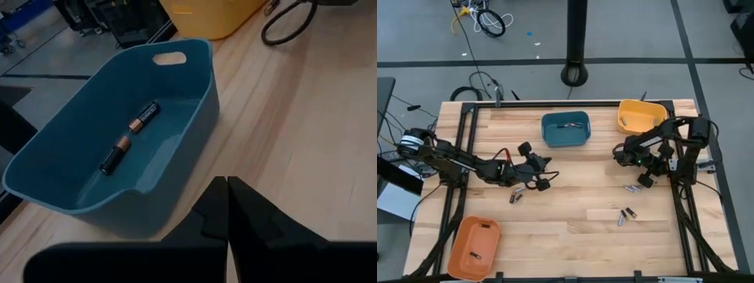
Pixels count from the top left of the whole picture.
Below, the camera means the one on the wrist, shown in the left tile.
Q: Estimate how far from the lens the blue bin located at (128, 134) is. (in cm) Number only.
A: 33.0
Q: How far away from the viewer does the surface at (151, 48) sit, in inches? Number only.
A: 11.8
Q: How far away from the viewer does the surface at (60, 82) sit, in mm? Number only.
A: 2880
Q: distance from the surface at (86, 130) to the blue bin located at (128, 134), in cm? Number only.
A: 5.4
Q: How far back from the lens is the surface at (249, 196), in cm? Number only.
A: 8.3
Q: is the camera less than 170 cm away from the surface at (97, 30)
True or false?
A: false
